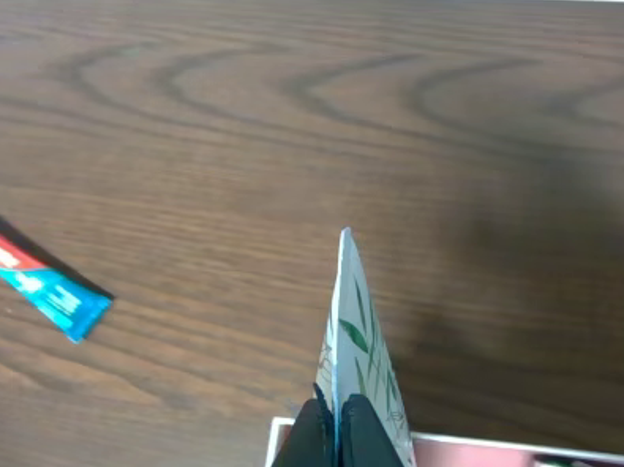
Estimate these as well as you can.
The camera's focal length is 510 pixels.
Input: please estimate depth for the surface at (22, 404)
In meters, please.
Output: 0.336 m
Input: Where along the depth axis is the surface at (229, 22), counting from the camera in meters?
Output: 0.440 m
Input: Okay, how far behind the surface at (210, 436) does the surface at (215, 112) sit in meters?
Output: 0.094 m
Input: 0.9 m: is the surface at (575, 63) farther than that from the camera?
Output: No
Input: What depth would a depth sensor at the camera report for the surface at (372, 341) in meters?
Output: 0.122 m
Input: Taking depth into account, what's the distance between the surface at (22, 404) and the surface at (585, 365) in meters?
Output: 0.356 m
